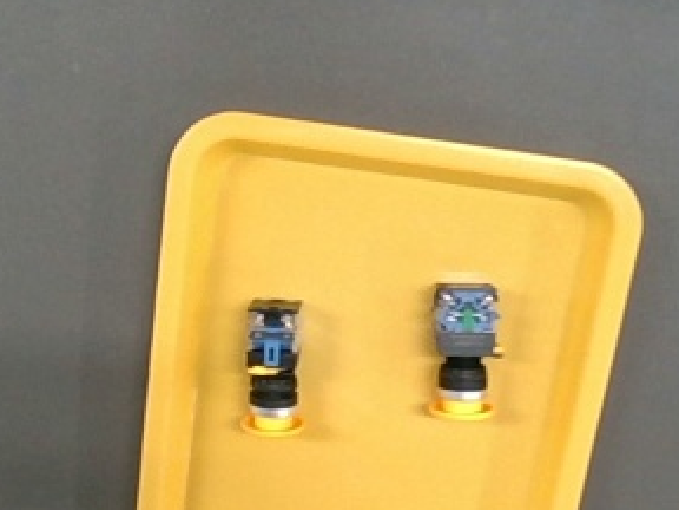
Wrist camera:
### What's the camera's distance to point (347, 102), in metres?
~0.539 metres

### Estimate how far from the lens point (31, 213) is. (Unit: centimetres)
~55.3 centimetres

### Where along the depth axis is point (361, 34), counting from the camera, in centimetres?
~53.4 centimetres

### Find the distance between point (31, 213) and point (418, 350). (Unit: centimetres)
~25.0 centimetres

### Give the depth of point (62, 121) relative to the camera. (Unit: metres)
~0.545 metres

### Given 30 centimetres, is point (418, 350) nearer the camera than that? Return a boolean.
false

